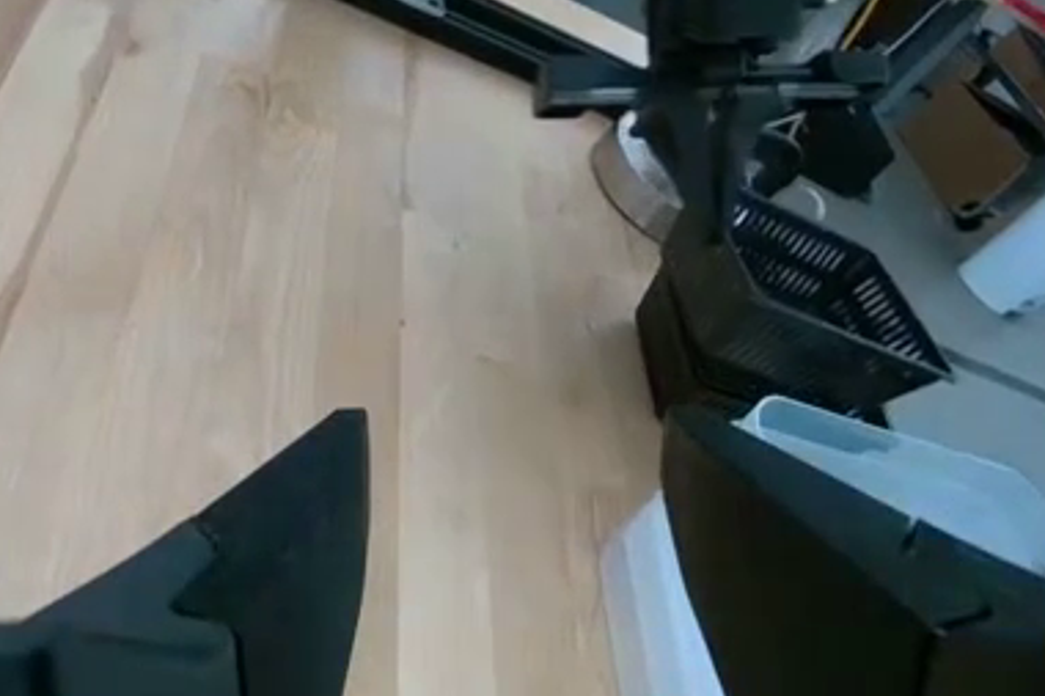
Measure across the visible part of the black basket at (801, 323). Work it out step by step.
Actual size ≈ 15.8 cm
Edge pixels: (667, 267), (937, 344)
Size in the image = √((937 - 667)² + (344 - 267)²) = 281 px
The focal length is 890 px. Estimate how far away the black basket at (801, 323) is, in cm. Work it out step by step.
Distance = focal length · actual size / size in the image = 890 · 15.8 / 281 = 50.0 cm
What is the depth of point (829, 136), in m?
2.93
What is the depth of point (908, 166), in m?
3.56
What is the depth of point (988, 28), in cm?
344.6
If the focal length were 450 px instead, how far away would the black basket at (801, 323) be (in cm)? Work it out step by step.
Distance = focal length · actual size / size in the image = 450 · 15.8 / 281 = 25.3 cm
